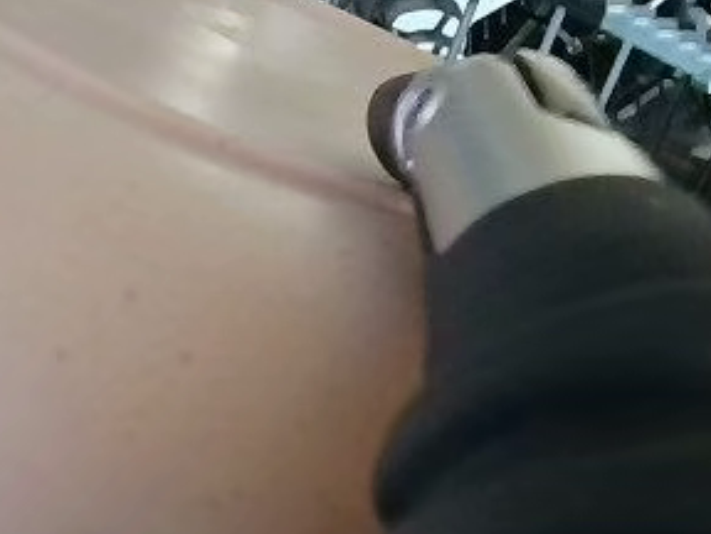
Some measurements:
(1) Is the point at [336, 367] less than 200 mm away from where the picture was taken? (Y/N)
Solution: Y.
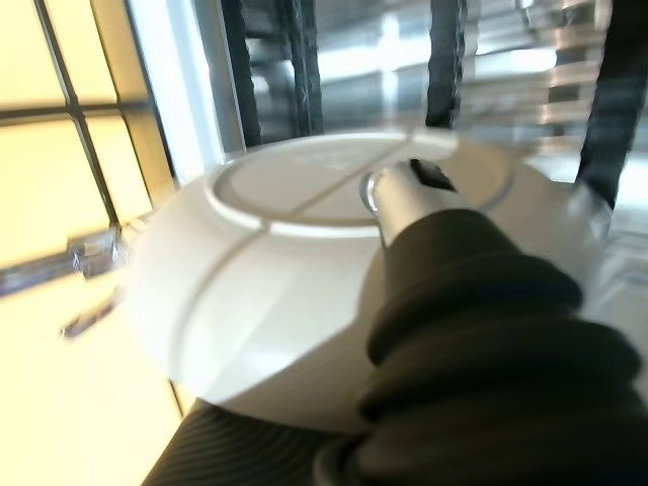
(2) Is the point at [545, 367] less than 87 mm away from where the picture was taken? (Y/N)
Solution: Y.
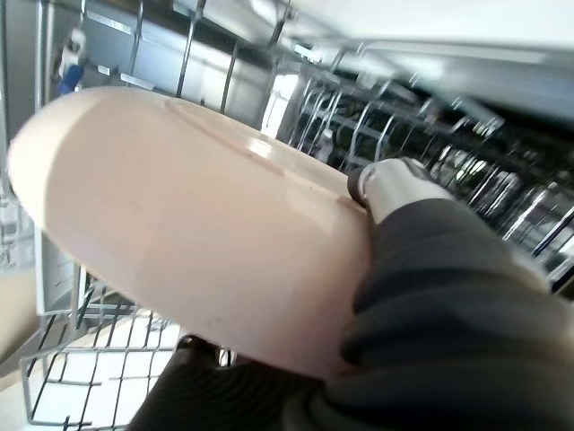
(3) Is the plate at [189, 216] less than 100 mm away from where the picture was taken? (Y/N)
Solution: Y.
